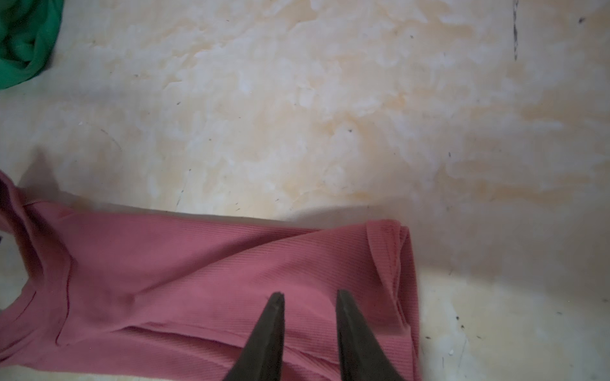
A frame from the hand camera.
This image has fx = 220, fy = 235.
Question: I'm trying to tell which is farther from the camera, the surface at (540, 252) or the surface at (281, 102).
Answer: The surface at (281, 102), by depth.

Question: What depth would a depth sensor at the camera report for the surface at (366, 84)? Give it in millimetres.
Answer: The camera is 172 millimetres from the surface at (366, 84).

Question: what is distance of the surface at (525, 41) to the camera
Give it in millimetres.
Answer: Its depth is about 141 millimetres.

Question: I'm wondering how far the surface at (85, 116) is from the surface at (540, 252). Give it in millimetres.
Answer: The distance is about 459 millimetres.

Question: How far off is the surface at (152, 33) from whoever took this picture? Give it in millimetres.
Answer: Maybe 252 millimetres.

Question: the surface at (85, 116) or the surface at (395, 154) nearer to camera
Answer: That would be the surface at (395, 154).

Question: What's the spatial distance between the surface at (525, 41) and the surface at (281, 102)? Give it in millimetres.
Answer: It's about 179 millimetres.

